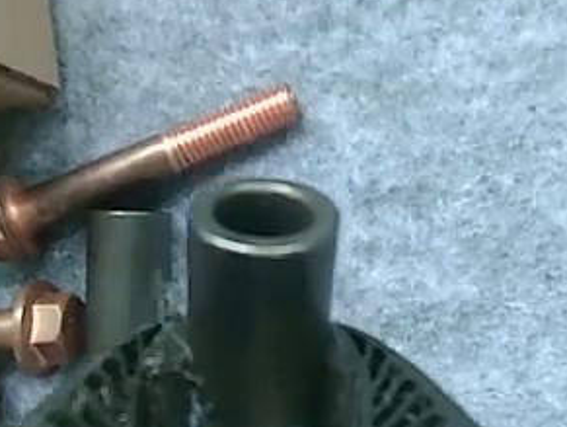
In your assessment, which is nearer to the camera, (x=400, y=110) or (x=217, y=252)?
(x=217, y=252)

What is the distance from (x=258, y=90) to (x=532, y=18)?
0.060 meters

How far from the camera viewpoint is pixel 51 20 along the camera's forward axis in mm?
192

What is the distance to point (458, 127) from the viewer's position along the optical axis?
0.604 ft

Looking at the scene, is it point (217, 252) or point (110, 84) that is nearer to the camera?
point (217, 252)

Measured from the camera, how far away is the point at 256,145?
0.191 m

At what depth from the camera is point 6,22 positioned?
16.9 centimetres

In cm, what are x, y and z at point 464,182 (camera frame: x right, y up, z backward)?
(3.8, 0.7, -18.4)

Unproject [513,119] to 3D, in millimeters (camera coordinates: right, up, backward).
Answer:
(48, 20, -182)

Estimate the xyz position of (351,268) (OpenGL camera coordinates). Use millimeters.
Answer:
(15, -12, -188)

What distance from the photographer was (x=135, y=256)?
181 millimetres

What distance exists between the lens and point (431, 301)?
186mm

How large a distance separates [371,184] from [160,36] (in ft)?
0.188

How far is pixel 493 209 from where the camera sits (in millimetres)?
183

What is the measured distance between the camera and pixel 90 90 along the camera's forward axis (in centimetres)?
19.7

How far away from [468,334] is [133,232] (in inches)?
2.87

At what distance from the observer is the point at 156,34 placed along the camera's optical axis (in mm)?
195

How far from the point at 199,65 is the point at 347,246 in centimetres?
5.2

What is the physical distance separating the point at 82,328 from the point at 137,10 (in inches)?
2.78

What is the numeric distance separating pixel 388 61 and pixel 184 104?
1.81 inches

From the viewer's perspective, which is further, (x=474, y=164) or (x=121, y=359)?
(x=474, y=164)
